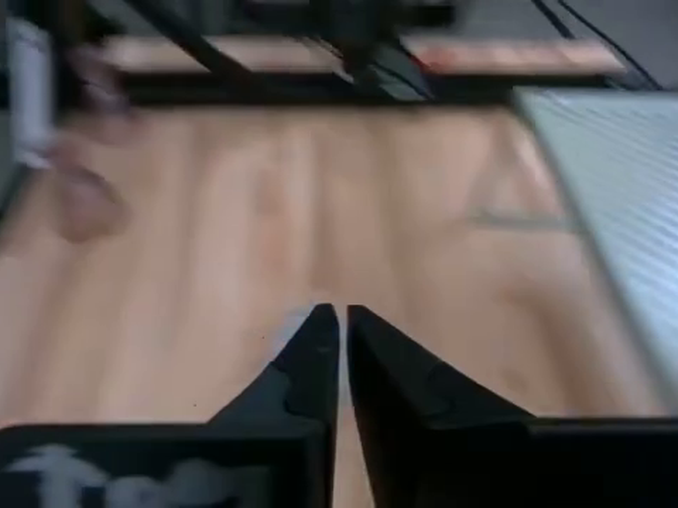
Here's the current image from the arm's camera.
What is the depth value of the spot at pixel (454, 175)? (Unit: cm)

50.4cm.

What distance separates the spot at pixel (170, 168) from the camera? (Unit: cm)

Close to 48.5cm.

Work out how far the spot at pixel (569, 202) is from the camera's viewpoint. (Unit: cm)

Around 29.4cm.

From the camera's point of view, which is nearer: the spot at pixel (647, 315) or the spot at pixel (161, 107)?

The spot at pixel (647, 315) is closer.

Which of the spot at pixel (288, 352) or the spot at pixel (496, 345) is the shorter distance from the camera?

Should be the spot at pixel (288, 352).

